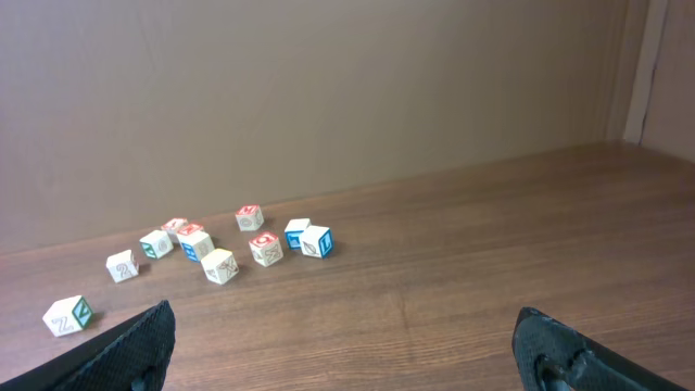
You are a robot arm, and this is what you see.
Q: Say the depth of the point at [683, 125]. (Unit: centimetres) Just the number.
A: 52.8
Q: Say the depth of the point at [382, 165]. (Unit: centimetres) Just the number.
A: 62.7
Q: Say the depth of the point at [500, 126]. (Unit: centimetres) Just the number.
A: 61.3
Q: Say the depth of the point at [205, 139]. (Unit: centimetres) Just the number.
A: 58.3
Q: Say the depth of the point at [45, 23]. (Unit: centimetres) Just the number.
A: 49.6
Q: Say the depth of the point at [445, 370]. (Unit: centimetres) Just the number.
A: 28.2
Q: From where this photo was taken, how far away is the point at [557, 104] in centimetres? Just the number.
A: 60.3
